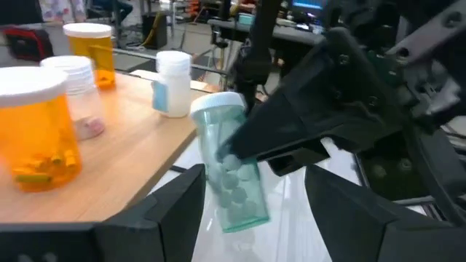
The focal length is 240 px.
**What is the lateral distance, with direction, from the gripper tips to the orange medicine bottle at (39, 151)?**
Roughly 12.6 cm left for the orange medicine bottle at (39, 151).

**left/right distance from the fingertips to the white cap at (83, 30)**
Around 17.3 cm left.

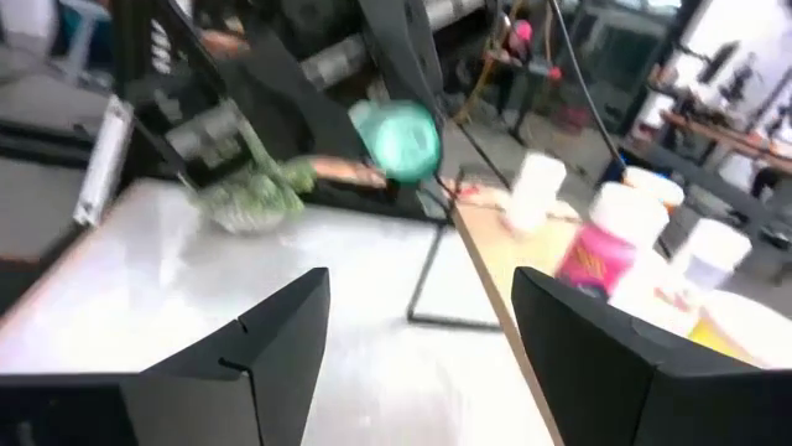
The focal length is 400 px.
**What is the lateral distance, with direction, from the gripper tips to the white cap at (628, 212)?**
Roughly 12.1 cm right for the white cap at (628, 212).

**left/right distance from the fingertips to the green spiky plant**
Around 16.4 cm left.

